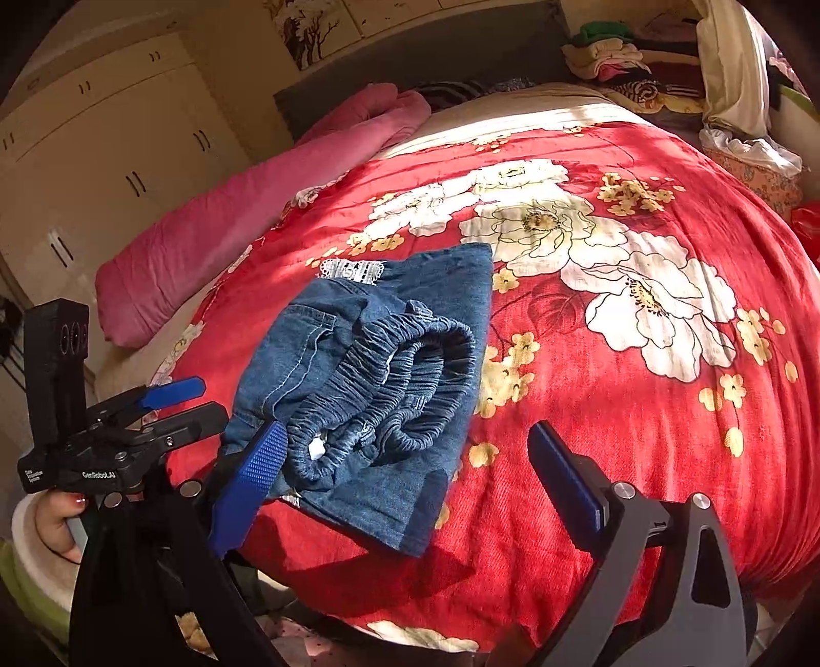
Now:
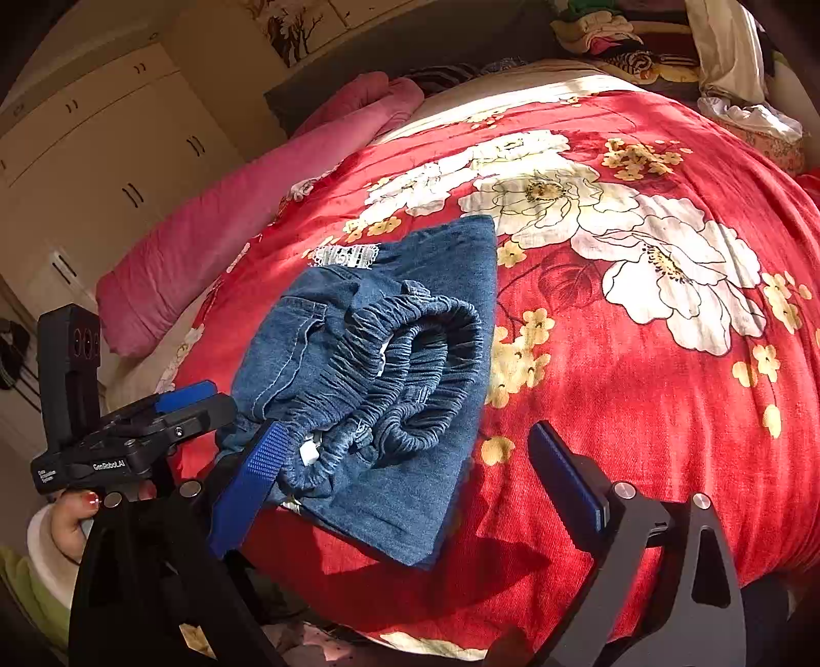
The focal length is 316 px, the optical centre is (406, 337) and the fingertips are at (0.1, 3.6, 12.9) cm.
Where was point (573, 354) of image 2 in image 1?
[554, 374]
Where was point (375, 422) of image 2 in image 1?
[378, 423]
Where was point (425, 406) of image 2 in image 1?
[422, 412]
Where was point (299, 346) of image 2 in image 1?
[308, 352]
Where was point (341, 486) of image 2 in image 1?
[342, 480]
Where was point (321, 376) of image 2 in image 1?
[330, 381]
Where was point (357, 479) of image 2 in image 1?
[357, 475]
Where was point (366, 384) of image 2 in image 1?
[372, 390]
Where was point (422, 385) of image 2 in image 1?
[420, 394]
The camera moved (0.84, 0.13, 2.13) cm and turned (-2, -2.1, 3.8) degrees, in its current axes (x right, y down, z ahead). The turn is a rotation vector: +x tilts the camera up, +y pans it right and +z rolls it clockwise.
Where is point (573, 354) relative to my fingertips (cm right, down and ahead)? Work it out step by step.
In image 1: (554, 374)
Lens distortion: too large to triangulate
Depth by eye ≈ 15.0 cm
Right of the camera ≈ 8.8 cm
Down from the camera ≈ 0.9 cm
From the fingertips = (right, down, depth) - fingertips = (8.8, 0.9, 15.0) - (0.1, 3.6, 12.9) = (8.7, -2.7, 2.1) cm
Between the fingers? no
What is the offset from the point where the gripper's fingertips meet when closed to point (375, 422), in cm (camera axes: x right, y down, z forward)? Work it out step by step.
In image 1: (378, 423)
Lens distortion: small
Without the rotation = (378, 423) rotated by (2, 2.1, -3.8) degrees = (395, 412)
Parallax in x = 395 - 375 = 20 px
Pixels from centre = 395 - 406 = -11 px
Depth = (focal length * move right - pixels from centre * move ahead) / parallax = (316 * 0.84 - (-11) * 2.13) / 20 = (265.44 - (-23.43)) / 20 = 288.87 / 20 = 14.4 cm
Right of the camera ≈ -1.5 cm
Down from the camera ≈ 4.0 cm
From the fingertips = (right, down, depth) - fingertips = (-1.5, 4.0, 14.4) - (0.1, 3.6, 12.9) = (-1.6, 0.4, 1.5) cm
Between the fingers? maybe
